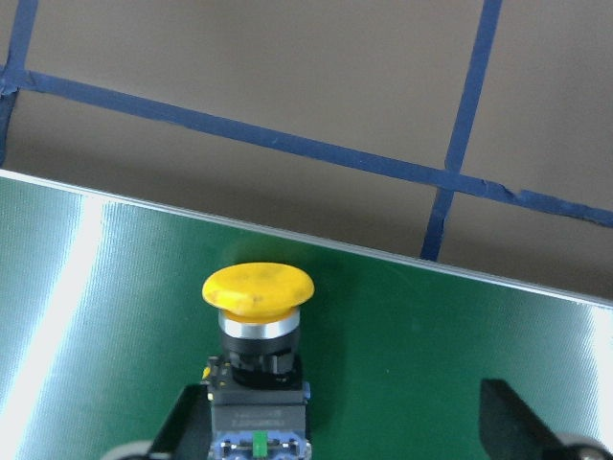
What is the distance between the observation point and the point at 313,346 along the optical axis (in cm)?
18.5

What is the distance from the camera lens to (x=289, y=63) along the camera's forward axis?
0.789 ft

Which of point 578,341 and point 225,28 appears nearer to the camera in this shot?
point 578,341

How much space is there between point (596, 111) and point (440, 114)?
0.295ft

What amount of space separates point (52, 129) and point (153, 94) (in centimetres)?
5.8

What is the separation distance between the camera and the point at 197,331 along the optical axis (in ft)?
0.597

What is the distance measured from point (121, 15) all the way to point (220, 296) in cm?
16.8

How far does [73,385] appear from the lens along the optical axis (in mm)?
180

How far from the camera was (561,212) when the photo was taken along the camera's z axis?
255mm

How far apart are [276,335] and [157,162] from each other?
0.421 ft

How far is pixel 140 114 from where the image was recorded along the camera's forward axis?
239 millimetres

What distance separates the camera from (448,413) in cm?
18.9

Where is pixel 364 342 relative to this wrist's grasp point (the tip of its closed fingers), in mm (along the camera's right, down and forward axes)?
(11, -11, 25)

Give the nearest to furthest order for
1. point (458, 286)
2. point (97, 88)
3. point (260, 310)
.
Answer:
point (260, 310) < point (458, 286) < point (97, 88)

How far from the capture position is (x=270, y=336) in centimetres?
16.6

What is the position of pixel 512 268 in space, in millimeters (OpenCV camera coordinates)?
(118, 22, 257)

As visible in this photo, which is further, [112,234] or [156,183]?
[156,183]

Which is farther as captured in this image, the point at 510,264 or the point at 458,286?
the point at 510,264

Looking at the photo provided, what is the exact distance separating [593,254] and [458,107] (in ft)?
0.383

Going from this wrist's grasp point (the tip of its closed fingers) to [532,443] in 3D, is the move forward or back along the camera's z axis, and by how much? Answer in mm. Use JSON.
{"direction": "back", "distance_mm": 50}

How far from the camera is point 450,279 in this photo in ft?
0.606

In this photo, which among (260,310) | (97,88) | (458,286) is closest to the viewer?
(260,310)

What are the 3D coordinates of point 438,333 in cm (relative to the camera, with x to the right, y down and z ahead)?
(5.4, 4.3, 18.6)

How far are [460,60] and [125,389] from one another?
9.13 inches

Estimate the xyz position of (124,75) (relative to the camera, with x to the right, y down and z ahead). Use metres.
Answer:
(-0.098, -0.083, 0.237)

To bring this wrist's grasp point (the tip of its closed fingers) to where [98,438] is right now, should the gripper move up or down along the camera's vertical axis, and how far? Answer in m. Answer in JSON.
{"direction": "down", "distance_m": 0.028}

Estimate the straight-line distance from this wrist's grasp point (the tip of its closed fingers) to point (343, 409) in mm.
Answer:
32
